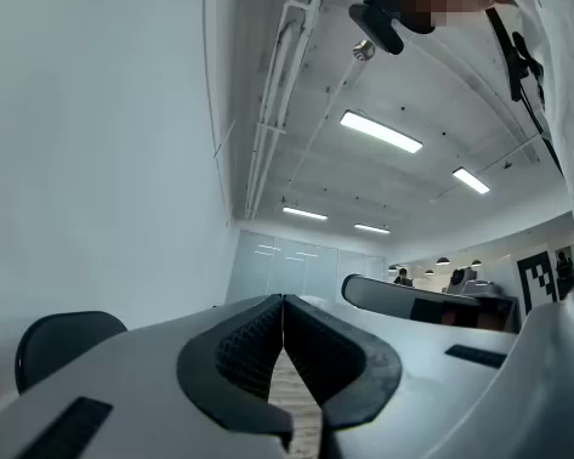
Point <287, 38> appears at a camera distance of 1.016 m.
Out of point <260, 130> and point <120, 191>, closest to the camera is point <120, 191>.
Comparing point <254, 179> and point <119, 173>, the smaller distance from the camera belongs to point <119, 173>.
The distance of point <254, 179> from point <260, 130> is about 1.124 m.
Seen from the camera, point <145, 271> lies at a depth of 0.859 m.
